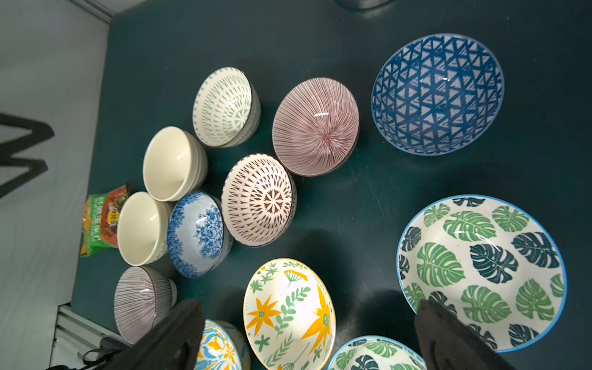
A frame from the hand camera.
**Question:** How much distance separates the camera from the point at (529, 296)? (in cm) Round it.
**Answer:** 20 centimetres.

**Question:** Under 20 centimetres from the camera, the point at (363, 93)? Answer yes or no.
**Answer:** No.

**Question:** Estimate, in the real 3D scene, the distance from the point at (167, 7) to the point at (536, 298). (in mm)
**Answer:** I'd say 798 millimetres.

